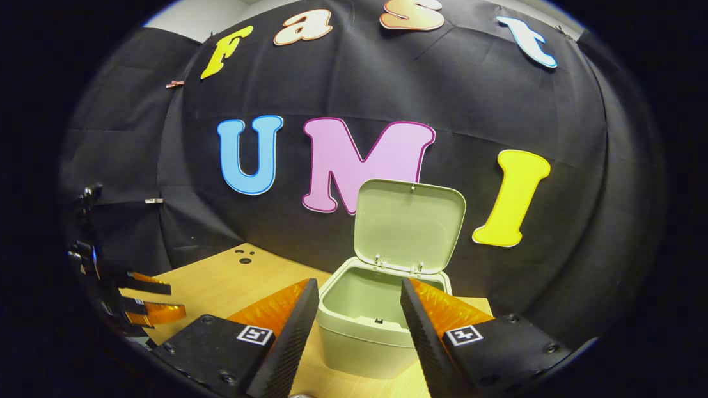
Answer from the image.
From where this photo was taken, how far away is pixel (x=313, y=72), in mm? Leave out the unit.
Answer: 477
How far is pixel (x=219, y=119) beyond pixel (x=307, y=325) as seen from the camera, in mm? Leave out the unit.
Answer: 488
Pick the nearer of pixel (x=325, y=304) and pixel (x=339, y=136).
Answer: pixel (x=325, y=304)
I need to know if pixel (x=352, y=173) is closer than 310 mm to the camera.
Answer: No.
